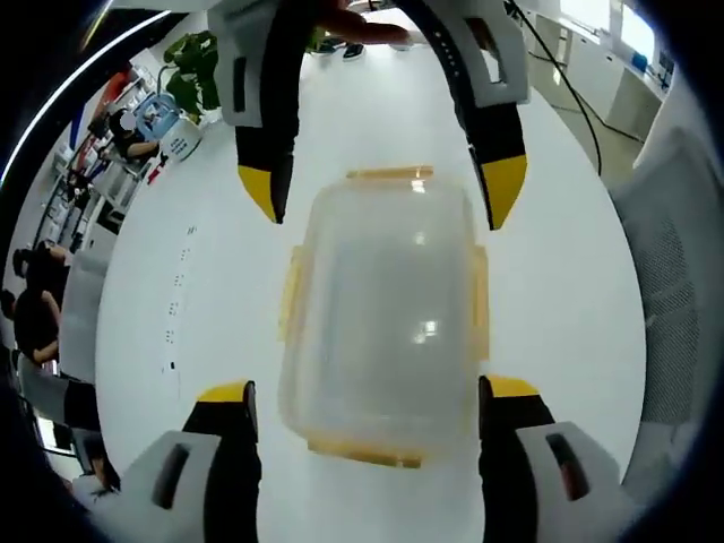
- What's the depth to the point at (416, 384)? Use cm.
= 17.1
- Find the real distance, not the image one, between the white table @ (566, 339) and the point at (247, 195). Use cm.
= 40.6
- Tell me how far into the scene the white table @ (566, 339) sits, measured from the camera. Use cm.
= 14.9
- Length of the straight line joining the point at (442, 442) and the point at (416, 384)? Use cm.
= 5.7
